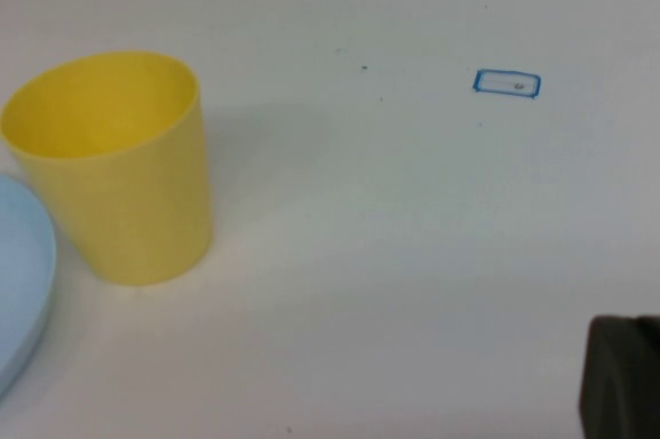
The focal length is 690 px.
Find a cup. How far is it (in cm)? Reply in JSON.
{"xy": [116, 167], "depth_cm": 26.8}
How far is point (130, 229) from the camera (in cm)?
29.6
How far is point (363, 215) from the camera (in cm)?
35.2
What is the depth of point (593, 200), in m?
0.350
